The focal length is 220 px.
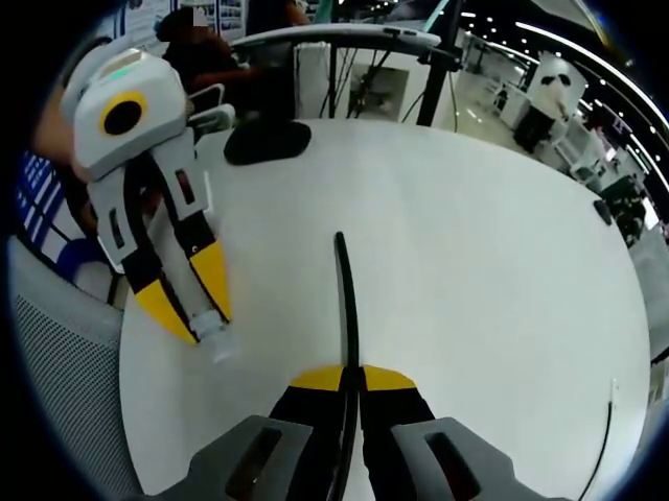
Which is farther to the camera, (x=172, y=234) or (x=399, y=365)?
(x=172, y=234)

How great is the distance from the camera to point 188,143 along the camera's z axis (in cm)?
10.3

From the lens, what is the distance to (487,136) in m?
2.059

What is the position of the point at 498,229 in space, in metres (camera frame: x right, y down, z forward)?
(0.159, -0.032, 0.189)

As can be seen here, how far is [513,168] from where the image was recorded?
0.866 ft

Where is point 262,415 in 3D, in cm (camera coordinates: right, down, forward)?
(-4.9, 9.4, 10.1)

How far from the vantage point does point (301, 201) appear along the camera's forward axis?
183 mm

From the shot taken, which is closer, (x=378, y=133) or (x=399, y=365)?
(x=399, y=365)

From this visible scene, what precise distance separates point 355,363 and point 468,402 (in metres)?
0.088

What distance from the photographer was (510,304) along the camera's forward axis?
0.489ft

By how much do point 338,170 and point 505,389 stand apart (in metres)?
0.247

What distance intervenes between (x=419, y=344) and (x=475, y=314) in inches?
2.09

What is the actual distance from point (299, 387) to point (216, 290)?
3.09 inches

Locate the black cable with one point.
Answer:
(345,293)

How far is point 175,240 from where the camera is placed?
156mm

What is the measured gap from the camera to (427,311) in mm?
143

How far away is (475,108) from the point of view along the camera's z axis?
2.627 m

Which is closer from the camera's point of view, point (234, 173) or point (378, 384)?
point (378, 384)
